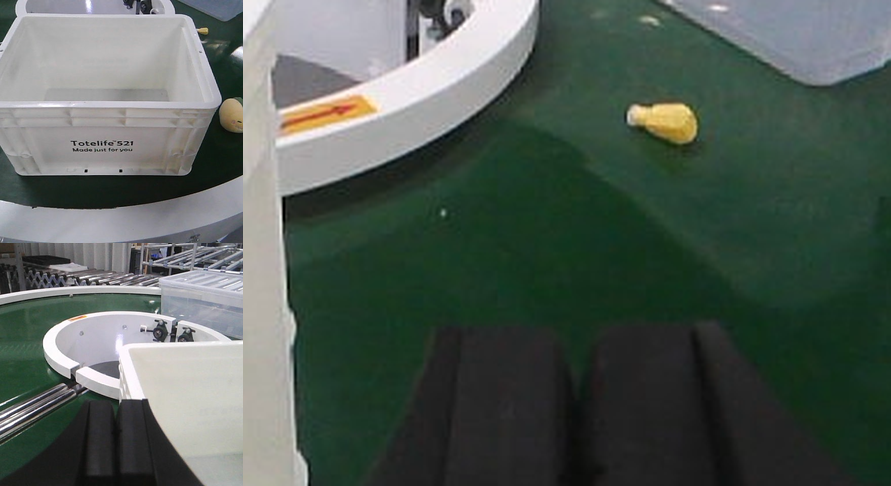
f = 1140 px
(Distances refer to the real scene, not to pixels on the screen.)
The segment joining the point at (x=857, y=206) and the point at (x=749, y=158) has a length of 7.6 cm.
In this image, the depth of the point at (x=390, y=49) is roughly 108.9 cm.
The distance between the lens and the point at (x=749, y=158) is 71.2 cm.
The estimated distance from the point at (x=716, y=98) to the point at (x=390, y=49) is 42.7 cm.
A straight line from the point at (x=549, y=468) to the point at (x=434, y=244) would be 53.0 cm long.
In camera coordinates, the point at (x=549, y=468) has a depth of 10.1 cm.
